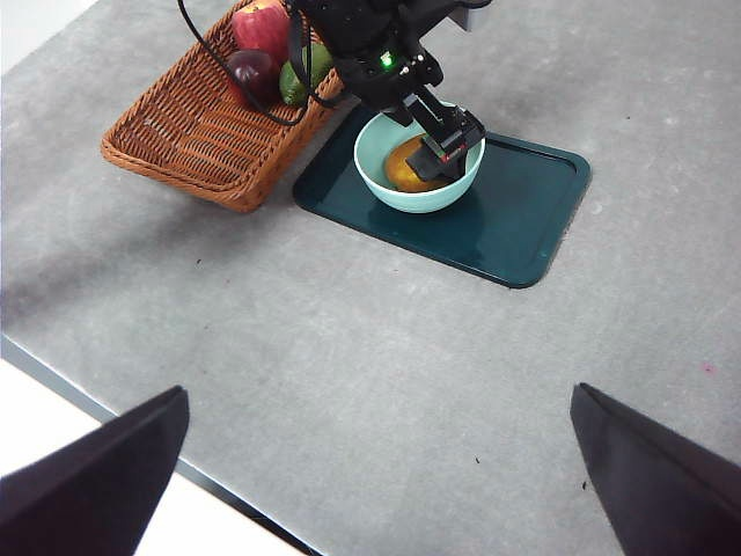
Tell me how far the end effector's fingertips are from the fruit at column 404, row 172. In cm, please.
37.9
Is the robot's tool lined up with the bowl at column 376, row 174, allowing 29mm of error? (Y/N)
Y
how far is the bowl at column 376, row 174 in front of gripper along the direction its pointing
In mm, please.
391
